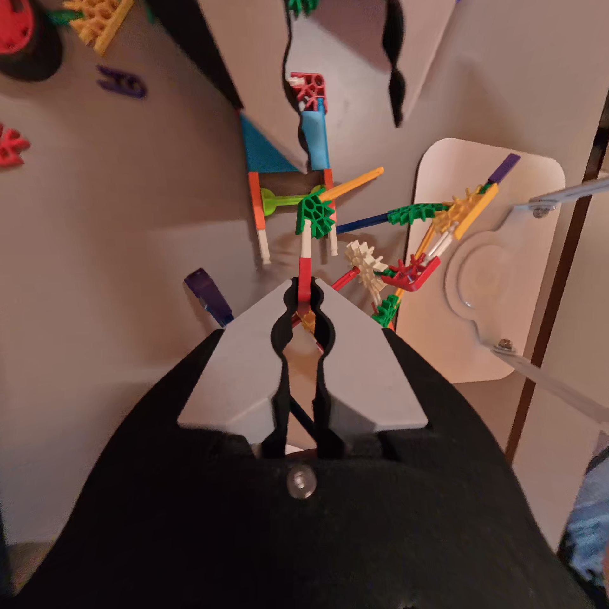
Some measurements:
**Estimate the distance between the camera and the spot at pixel [66, 103].
(A) 32 cm
(B) 15 cm
(C) 68 cm**
(B) 15 cm

**Estimate the distance between the camera and the spot at pixel [50, 106].
(A) 15 cm
(B) 30 cm**
(A) 15 cm

**Estimate the distance between the camera and the spot at pixel [107, 99].
(A) 4 cm
(B) 8 cm
(C) 16 cm**
(C) 16 cm

